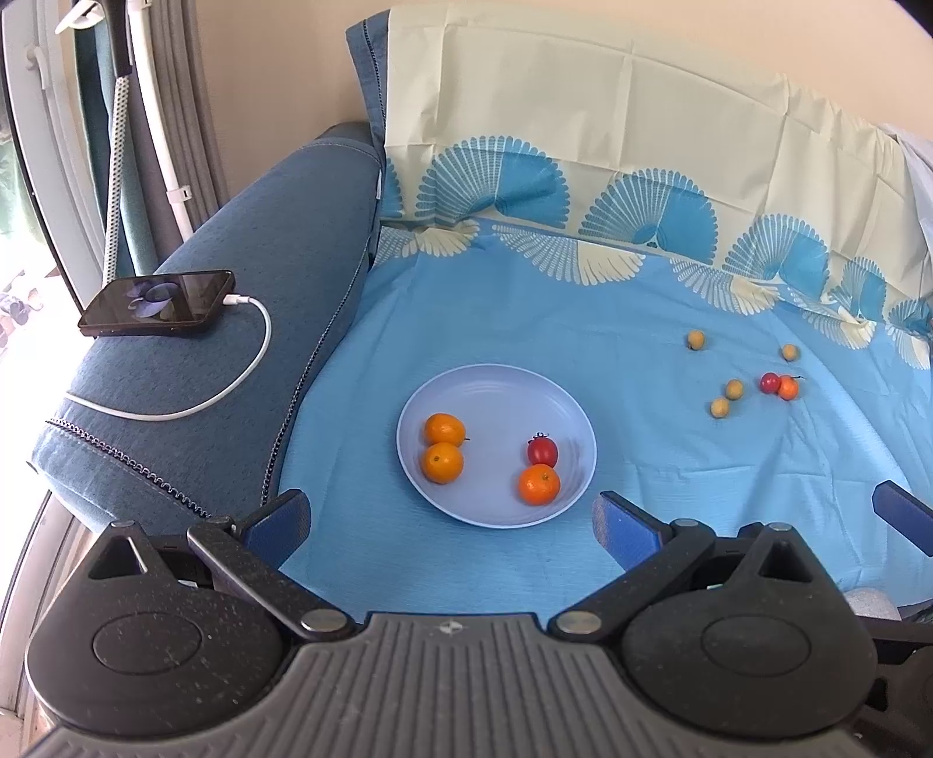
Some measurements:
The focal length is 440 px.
If the small orange seen at (789, 388) stays put and the phone seen at (158, 304) is nudged sideways toward it, is the phone seen at (158, 304) nudged left or right?
right

Shifting my gaze from the red cherry tomato seen at (543, 451) to the small orange seen at (789, 388) in this shot, do my eyes move left or right?
right

If someone meant to list the red cherry tomato seen at (543, 451) and the phone seen at (158, 304) from left to right but mistakenly went right to left, which would they name first, the phone seen at (158, 304) or the red cherry tomato seen at (543, 451)?
the red cherry tomato

